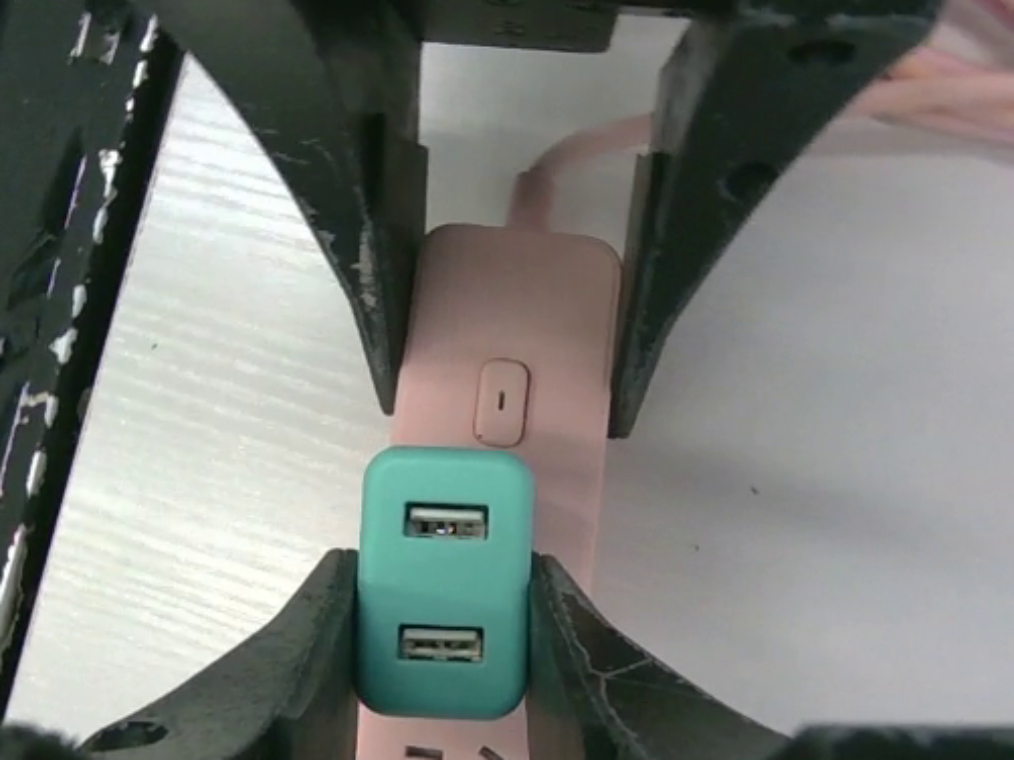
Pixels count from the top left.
Check whether the width of the teal plug at (447, 498) is under 1 centimetre. (Y/N) Answer: N
What would a ruler say the teal plug at (447, 498) is, lengthwise? Roughly is fine. Spell it out. Answer: four centimetres
The pink power strip at (512, 320) and the teal plug at (447, 498): which is further from the camera? Answer: the pink power strip
